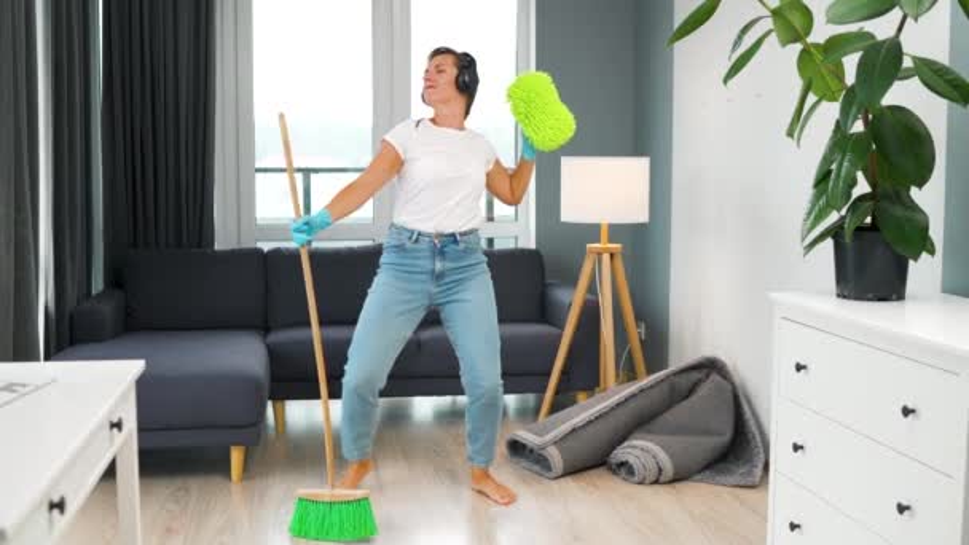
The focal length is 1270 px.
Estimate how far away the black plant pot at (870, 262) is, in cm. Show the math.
Opposite edges: (870, 224), (870, 301)
Actual span: about 17.9 cm
Span in pixels = 301 - 224 = 77 px
Distance = focal length * actual span / span in pixels = 1270 * 17.9 / 77 = 295.2 cm
